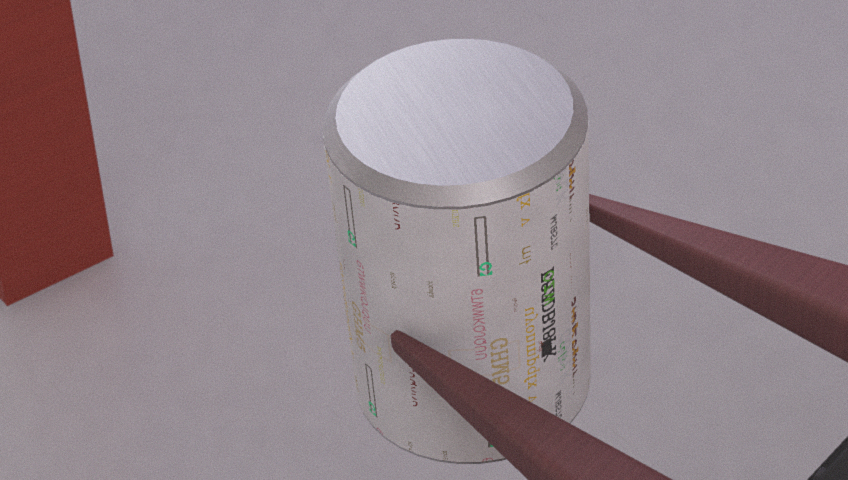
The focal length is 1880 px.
Question: How distant is pixel (402, 203) from the can at (462, 233)? No need to be exact. Tell me briefly.
Answer: roughly 2 centimetres

Question: How far into the scene is pixel (700, 257), counting from the camera? No need to be exact. Tell me briefly.
Answer: Close to 54 centimetres.

Question: pixel (734, 345) vs the can at (462, 233), which is further away
Tell me briefly.
Answer: Pixel (734, 345), by depth.

Question: Pixel (492, 343) is how far from the camera? No need to be exact. Tell me briefly.
Answer: It's roughly 53 centimetres from the lens.

